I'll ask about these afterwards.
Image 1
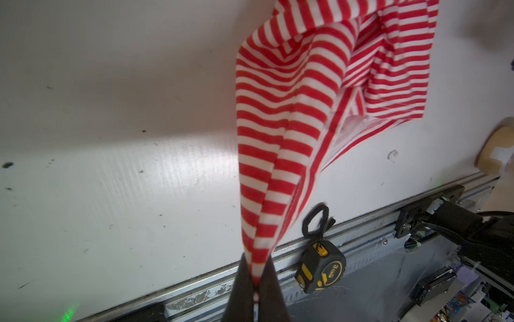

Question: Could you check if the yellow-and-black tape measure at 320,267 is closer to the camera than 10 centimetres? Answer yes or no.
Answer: no

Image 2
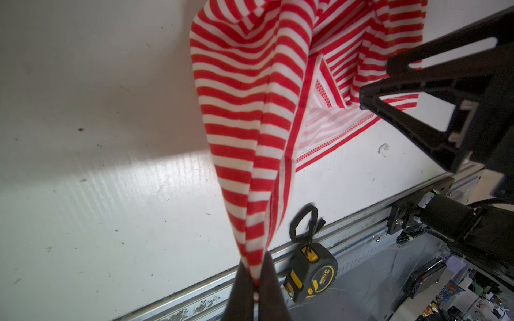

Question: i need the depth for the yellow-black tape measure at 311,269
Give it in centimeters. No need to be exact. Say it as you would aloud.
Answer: twenty-two centimetres

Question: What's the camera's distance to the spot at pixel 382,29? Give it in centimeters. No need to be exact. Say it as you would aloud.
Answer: fifteen centimetres

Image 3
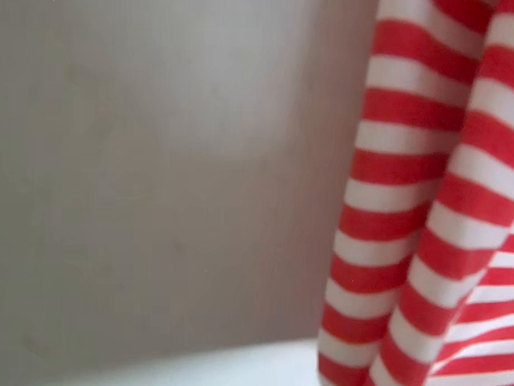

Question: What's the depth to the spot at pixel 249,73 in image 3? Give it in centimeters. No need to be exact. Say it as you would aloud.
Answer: seven centimetres

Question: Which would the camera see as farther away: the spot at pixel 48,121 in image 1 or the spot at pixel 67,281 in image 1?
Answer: the spot at pixel 67,281 in image 1

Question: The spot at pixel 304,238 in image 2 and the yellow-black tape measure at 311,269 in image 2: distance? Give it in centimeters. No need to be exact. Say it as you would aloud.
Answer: four centimetres

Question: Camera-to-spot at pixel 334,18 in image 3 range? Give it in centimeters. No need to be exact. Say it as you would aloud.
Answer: seven centimetres

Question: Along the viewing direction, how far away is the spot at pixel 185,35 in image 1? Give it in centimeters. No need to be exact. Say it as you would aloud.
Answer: thirteen centimetres

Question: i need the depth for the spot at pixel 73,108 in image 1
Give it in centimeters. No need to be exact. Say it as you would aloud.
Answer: twelve centimetres

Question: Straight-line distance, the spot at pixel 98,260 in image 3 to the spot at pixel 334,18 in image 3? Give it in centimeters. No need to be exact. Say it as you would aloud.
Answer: six centimetres

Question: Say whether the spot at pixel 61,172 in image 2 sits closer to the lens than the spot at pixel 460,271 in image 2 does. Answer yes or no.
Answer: yes

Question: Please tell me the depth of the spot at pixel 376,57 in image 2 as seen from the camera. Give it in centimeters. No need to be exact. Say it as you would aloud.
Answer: fifteen centimetres

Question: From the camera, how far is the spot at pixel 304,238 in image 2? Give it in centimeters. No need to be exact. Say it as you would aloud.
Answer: twenty-five centimetres

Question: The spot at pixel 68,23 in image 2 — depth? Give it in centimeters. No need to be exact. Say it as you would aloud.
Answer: ten centimetres

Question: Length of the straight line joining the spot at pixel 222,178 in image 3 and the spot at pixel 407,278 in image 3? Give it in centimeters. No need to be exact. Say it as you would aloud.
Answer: four centimetres

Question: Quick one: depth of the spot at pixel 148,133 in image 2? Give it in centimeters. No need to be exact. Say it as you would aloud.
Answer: thirteen centimetres

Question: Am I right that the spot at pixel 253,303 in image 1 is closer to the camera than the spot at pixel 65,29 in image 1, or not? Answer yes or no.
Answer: yes

